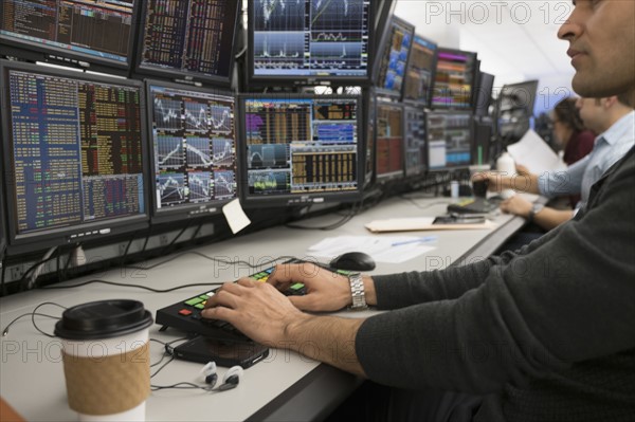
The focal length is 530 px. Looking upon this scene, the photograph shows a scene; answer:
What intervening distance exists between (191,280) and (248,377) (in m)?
0.58

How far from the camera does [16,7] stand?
3.60ft

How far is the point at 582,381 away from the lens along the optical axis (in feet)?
2.69

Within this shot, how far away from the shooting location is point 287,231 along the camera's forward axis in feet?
6.63

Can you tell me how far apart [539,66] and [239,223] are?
13.3m

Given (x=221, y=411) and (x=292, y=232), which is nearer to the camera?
(x=221, y=411)

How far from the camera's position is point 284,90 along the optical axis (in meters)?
1.99

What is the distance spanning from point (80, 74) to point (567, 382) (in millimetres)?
1150

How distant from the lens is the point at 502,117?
203 inches

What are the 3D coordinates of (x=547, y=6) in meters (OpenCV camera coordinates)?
(2.63, -2.33, 6.01)

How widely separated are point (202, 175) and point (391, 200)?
1633mm

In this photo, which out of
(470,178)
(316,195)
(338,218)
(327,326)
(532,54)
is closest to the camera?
(327,326)

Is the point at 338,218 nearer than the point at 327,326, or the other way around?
the point at 327,326

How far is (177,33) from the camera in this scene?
1.50m

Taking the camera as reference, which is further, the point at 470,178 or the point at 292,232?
the point at 470,178

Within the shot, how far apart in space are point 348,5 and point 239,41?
414mm

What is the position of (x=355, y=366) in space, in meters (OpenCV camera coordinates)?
(0.06, 0.24, 0.83)

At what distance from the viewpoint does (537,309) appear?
70 cm

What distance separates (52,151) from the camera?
114 centimetres

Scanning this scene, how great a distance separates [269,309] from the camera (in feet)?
3.13

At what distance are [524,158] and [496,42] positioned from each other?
292 inches

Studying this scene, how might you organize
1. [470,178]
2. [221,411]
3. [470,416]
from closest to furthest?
[221,411] → [470,416] → [470,178]

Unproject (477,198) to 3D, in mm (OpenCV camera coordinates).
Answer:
(876, -69, 2877)
